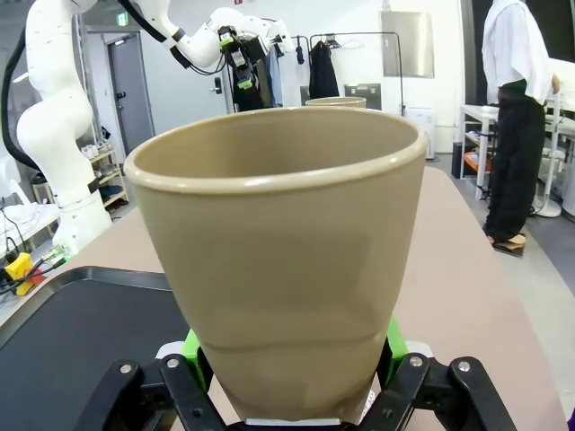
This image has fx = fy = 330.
A string stretched from the point at <343, 353> to the point at <535, 59> would measure 185 cm.
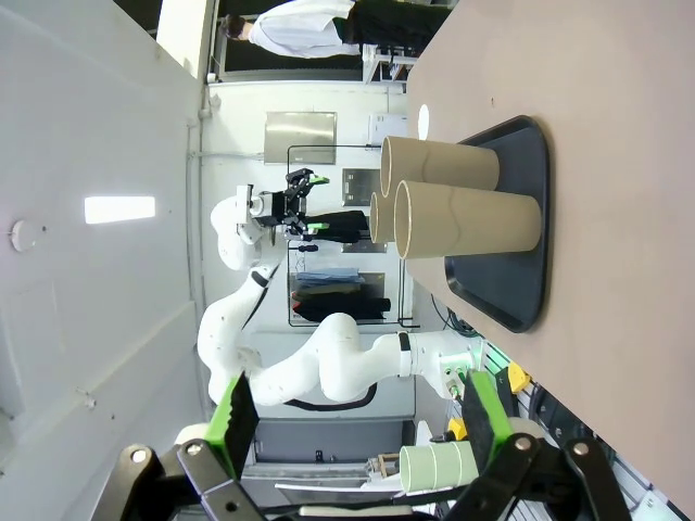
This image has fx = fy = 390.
A string stretched from the point at <143, 415> to the point at <133, 94> would measure 251 cm.
